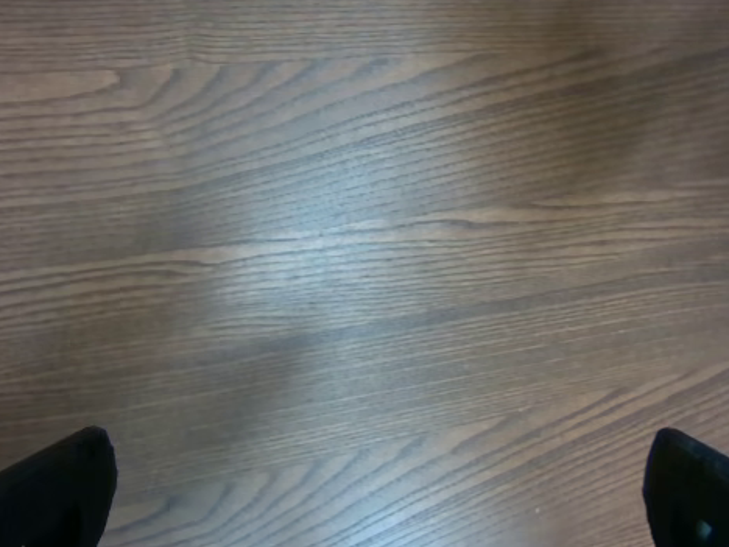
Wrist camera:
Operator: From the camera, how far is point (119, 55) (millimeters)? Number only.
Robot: 334
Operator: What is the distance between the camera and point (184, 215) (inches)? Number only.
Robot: 13.5
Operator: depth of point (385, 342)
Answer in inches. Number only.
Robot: 14.7
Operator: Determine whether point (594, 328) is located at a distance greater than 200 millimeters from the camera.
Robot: Yes.
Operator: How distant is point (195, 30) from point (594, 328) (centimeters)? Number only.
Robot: 37.7
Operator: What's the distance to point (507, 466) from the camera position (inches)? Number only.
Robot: 15.6
